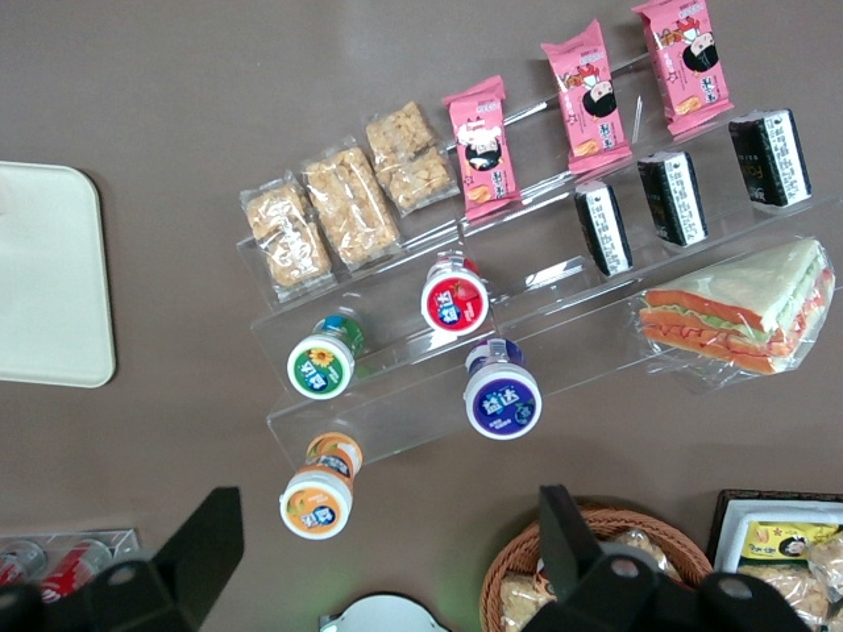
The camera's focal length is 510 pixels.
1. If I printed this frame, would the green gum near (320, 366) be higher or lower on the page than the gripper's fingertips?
Higher.
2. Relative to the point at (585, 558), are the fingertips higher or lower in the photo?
Higher.
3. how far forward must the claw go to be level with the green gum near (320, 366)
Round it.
0.28 meters.
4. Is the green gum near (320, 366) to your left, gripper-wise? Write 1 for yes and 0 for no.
1
